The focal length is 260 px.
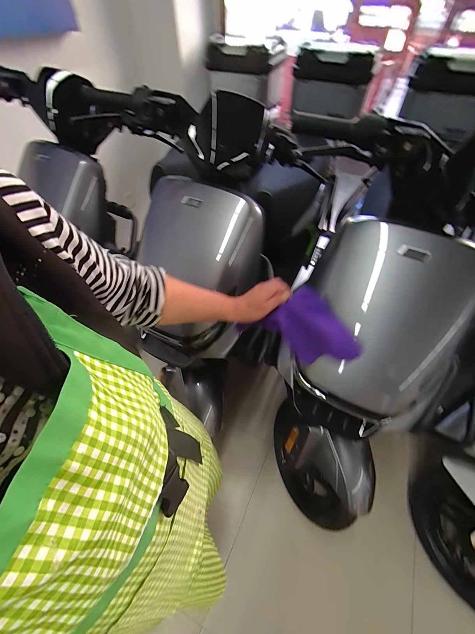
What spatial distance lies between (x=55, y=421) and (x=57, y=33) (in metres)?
1.621

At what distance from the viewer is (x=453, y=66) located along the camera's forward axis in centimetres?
146.8

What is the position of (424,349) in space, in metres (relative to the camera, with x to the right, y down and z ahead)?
(0.607, 0.105, 0.854)

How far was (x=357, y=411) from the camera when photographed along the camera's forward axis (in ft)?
2.018

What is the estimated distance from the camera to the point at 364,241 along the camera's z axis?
708 mm

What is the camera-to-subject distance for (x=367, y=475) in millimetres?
867

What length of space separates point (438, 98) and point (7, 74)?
2.037 m

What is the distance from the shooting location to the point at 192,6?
1193 millimetres

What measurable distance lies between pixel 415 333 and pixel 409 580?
0.838 metres

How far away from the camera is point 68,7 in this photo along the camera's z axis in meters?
1.046

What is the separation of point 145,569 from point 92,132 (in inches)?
43.47

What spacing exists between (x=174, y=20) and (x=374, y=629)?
2506 millimetres

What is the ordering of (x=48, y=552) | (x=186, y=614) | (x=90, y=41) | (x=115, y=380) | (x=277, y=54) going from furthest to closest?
1. (x=277, y=54)
2. (x=90, y=41)
3. (x=186, y=614)
4. (x=115, y=380)
5. (x=48, y=552)

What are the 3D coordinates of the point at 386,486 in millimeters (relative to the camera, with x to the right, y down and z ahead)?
(588, 669, 1042)

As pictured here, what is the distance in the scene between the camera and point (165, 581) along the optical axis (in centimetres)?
31.7

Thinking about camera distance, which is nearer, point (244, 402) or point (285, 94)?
point (244, 402)

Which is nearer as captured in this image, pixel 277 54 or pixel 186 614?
pixel 186 614

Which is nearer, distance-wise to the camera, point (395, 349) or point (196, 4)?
point (395, 349)

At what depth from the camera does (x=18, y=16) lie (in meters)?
0.979

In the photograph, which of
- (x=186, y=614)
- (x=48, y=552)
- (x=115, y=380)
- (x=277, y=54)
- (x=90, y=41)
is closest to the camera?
(x=48, y=552)

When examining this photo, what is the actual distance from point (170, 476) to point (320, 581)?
1032 millimetres

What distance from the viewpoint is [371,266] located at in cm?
77.8

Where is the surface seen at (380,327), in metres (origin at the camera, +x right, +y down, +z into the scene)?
(0.527, 0.038, 0.975)
